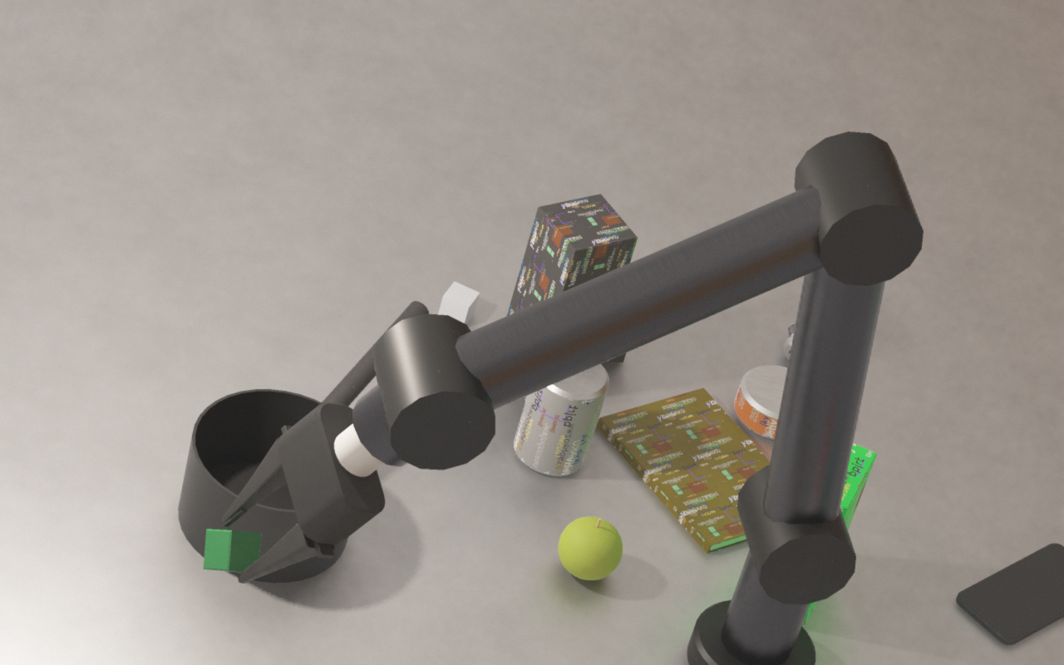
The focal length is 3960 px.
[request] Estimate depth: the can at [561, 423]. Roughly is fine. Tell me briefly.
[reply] The depth is 3.9 m.
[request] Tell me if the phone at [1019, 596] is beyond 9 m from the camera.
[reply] no
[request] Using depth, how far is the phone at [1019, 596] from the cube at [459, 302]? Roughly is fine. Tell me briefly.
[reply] Around 0.6 m.
